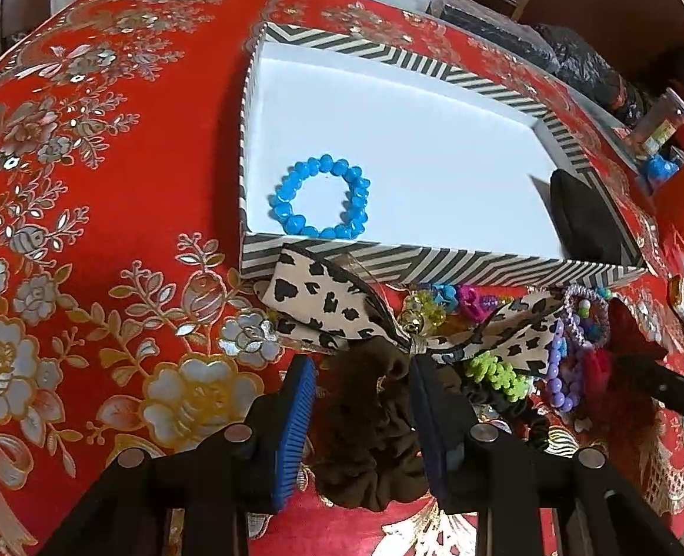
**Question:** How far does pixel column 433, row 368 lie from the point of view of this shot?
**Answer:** roughly 10.7 centimetres

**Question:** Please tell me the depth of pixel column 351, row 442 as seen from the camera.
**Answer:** roughly 13.1 centimetres

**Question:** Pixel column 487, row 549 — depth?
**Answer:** roughly 4.3 centimetres

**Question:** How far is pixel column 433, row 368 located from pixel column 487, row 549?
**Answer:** roughly 6.6 centimetres

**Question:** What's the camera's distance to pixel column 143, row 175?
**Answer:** roughly 18.1 centimetres

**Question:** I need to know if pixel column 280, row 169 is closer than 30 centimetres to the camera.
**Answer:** yep

